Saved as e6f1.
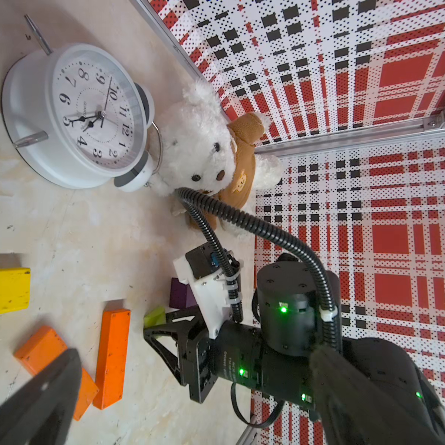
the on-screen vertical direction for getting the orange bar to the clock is up
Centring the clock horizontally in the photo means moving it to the right.
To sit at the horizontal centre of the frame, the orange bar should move right.
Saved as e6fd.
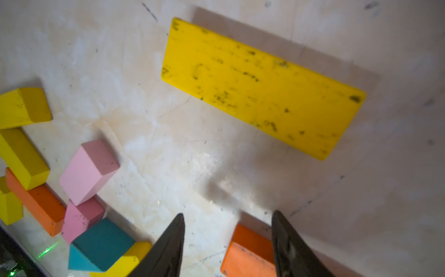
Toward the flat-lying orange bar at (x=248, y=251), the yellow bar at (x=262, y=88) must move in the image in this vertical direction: down.
